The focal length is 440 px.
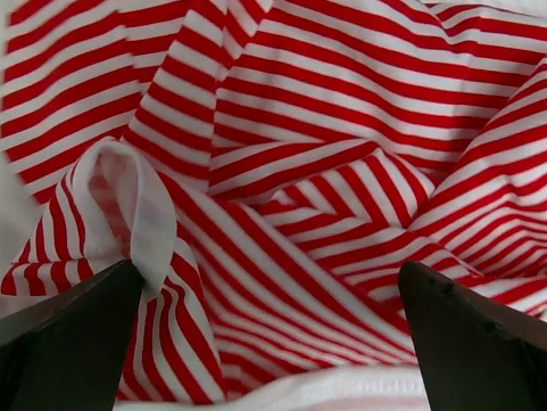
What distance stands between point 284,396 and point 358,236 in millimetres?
68

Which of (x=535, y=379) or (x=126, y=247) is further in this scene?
(x=126, y=247)

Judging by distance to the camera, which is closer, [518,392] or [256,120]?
[518,392]

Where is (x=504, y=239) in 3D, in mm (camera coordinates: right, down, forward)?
(94, 14, 178)

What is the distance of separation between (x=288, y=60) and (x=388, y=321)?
0.103m

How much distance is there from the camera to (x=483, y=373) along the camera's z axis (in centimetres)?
9.2

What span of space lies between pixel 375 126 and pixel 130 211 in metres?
0.096

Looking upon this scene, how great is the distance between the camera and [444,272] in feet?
0.549

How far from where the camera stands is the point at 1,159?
19.1 cm

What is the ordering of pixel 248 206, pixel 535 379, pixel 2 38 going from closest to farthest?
pixel 535 379 < pixel 248 206 < pixel 2 38

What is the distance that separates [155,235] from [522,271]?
0.149m

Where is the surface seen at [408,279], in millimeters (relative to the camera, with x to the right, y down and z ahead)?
(45, 24, 145)

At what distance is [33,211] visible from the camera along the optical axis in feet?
0.643

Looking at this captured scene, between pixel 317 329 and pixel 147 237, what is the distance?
0.070 metres

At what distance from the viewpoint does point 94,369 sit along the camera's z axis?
0.372ft

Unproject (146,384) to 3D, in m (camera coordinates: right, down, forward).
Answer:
(-0.045, 0.063, 0.154)

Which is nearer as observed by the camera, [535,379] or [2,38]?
[535,379]

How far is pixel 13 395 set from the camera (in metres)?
0.078

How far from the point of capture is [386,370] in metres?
0.175

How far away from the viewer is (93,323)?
11.3 centimetres

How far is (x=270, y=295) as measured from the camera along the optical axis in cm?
15.6

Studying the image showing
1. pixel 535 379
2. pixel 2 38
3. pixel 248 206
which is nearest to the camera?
pixel 535 379
